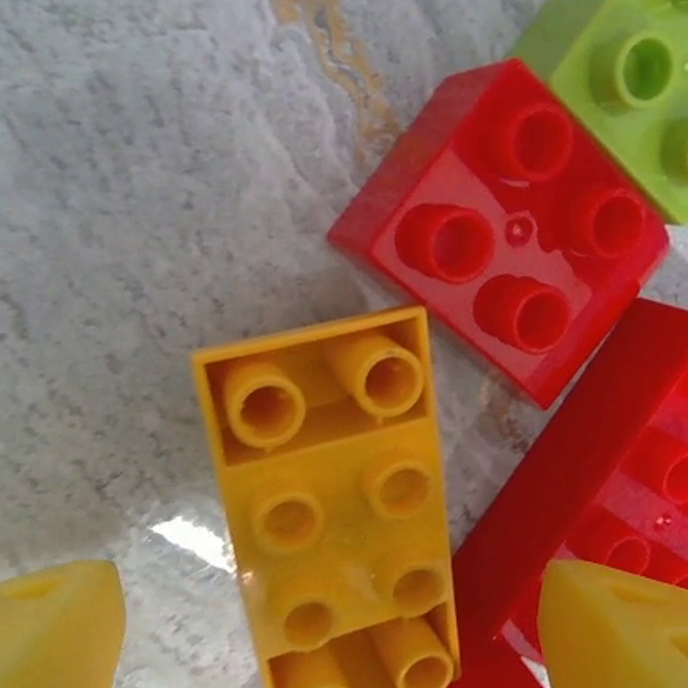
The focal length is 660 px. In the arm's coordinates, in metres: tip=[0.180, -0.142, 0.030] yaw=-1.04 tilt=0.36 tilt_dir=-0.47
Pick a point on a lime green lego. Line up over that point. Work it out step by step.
Lime green lego: pixel (673, 50)
Where the gripper would land: (330, 596)
Error right in the image ~ 0.044 m
Error up in the image ~ 0.073 m
Image right, in the arm's axes = (cos(yaw), sin(yaw)) = (cos(-1.04), sin(-1.04)) = (0.506, -0.862)
Image up, in the arm's axes = (-sin(yaw), cos(yaw)) = (0.862, 0.506)
Move = error right * image right + error up * image up = 0.044 * (0.506, -0.862) + 0.073 * (0.862, 0.506) = (0.085, -0.001) m
New position = tip + move = (0.180, -0.142) + (0.085, -0.001) = (0.265, -0.143) m
Length of the move = sqrt(0.085**2 + (-0.001)**2) = 0.085 m
Lined up before moving (within 0.02 m)? 0.085 >= 0.02, so no
